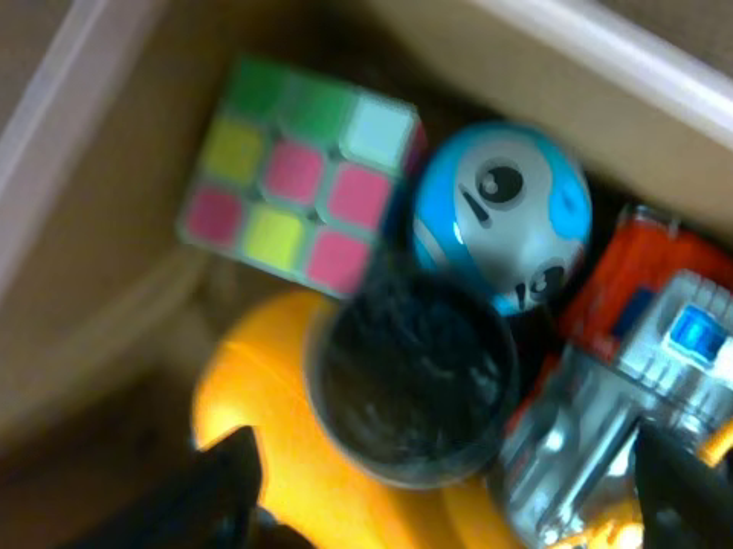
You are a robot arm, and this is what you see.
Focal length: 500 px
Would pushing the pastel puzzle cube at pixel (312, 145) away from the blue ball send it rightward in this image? No.
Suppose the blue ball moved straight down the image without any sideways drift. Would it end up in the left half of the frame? No.
